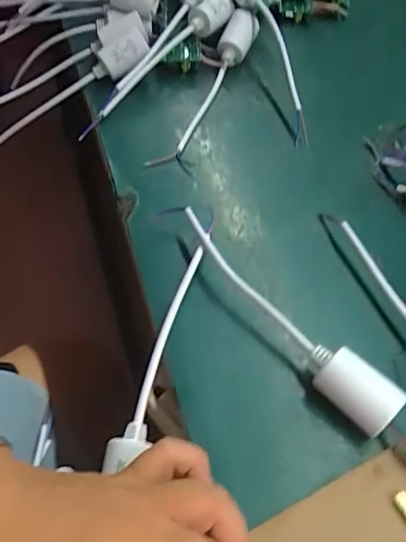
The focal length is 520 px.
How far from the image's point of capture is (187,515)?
8.85 inches

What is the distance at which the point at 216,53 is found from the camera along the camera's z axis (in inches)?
19.59

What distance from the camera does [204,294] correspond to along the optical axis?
0.34m

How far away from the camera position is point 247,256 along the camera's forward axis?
0.36m

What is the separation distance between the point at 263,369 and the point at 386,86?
1.152 ft

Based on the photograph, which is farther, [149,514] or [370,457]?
[370,457]

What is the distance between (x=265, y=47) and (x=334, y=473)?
40.9 cm

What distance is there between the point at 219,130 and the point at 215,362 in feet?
0.72

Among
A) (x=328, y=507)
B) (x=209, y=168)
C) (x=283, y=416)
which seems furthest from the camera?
(x=209, y=168)

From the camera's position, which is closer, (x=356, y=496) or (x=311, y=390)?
(x=356, y=496)

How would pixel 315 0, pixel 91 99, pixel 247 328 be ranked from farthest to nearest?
1. pixel 315 0
2. pixel 91 99
3. pixel 247 328

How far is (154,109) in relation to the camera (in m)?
0.46

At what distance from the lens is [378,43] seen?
0.54 metres

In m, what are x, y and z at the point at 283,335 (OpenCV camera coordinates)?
(0.050, 0.040, 0.324)

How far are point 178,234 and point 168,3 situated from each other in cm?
33.7

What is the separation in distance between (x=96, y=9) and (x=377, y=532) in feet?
1.74

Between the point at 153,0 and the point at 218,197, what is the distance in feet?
0.79

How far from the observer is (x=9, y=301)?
6.487 ft

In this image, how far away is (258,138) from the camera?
44.2cm

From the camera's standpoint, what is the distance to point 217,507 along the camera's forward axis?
229 mm

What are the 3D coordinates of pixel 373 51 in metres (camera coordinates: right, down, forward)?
(0.175, -0.225, 0.534)

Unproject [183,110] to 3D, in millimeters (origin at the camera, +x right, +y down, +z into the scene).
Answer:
(-17, -144, 460)

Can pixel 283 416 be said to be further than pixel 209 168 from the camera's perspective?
No
